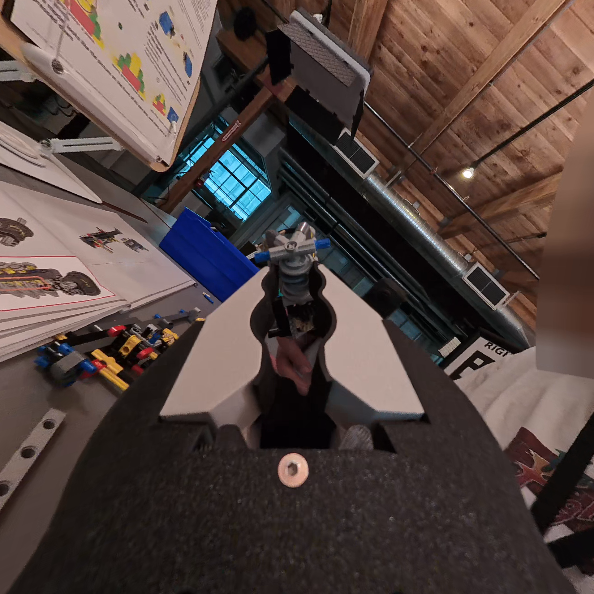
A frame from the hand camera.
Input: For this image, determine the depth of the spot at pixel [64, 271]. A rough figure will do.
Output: 9 inches
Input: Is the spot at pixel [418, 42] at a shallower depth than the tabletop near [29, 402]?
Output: No
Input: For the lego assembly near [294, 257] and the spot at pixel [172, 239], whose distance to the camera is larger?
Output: The spot at pixel [172, 239]
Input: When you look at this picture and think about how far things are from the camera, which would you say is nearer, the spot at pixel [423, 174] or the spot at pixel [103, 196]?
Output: The spot at pixel [103, 196]
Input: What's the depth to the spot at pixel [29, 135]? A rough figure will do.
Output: 98 inches
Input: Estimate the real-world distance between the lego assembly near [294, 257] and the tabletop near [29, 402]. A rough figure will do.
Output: 6 inches
